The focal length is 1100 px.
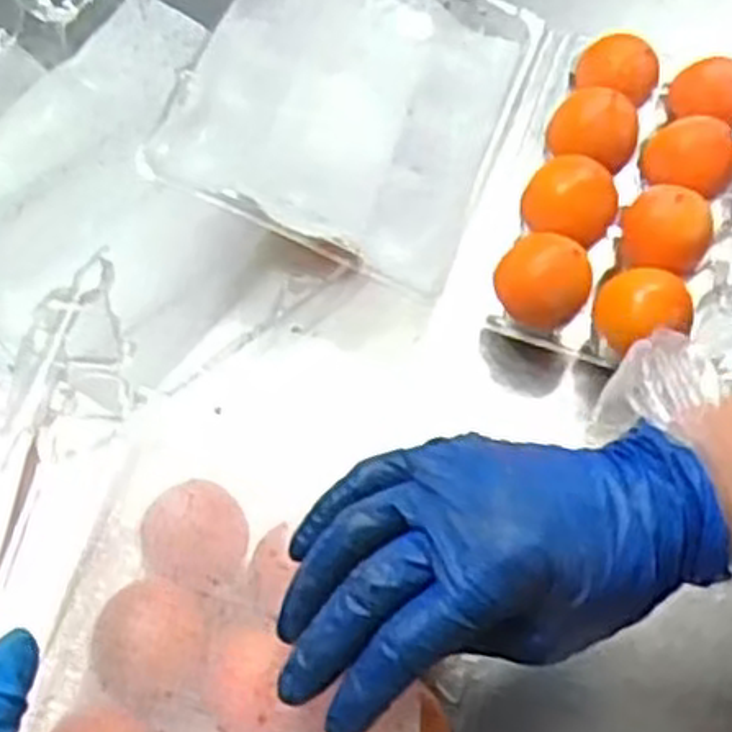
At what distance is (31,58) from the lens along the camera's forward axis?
55.8 cm

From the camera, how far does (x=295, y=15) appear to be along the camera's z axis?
0.543 metres

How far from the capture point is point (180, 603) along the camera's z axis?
391 mm

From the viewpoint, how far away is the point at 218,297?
52.2 centimetres

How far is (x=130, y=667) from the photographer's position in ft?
1.251

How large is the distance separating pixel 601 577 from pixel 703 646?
0.475ft

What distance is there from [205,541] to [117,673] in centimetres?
5.6

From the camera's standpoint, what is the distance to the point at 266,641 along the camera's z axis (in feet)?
1.263

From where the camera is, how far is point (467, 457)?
1.206ft

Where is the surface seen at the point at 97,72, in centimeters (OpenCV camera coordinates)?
(-13.8, -15.0, 55.6)

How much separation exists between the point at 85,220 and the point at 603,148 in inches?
9.77

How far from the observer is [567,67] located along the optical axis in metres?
0.592

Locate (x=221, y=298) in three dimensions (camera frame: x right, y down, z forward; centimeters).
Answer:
(-7.0, -3.2, 52.3)

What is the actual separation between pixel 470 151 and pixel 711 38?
196 millimetres

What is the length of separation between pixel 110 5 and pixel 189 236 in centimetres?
14.5

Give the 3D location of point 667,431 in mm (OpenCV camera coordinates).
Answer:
(98, 22, 371)

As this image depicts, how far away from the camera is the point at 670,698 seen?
1.500 feet
